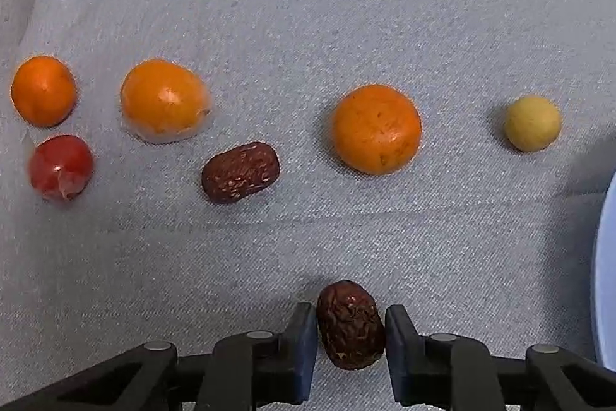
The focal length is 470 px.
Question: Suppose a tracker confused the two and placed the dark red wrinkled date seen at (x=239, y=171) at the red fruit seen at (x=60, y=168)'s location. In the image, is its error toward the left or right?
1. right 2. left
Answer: 2

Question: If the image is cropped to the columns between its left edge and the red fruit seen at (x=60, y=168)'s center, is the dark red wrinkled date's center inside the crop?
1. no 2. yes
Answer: 1

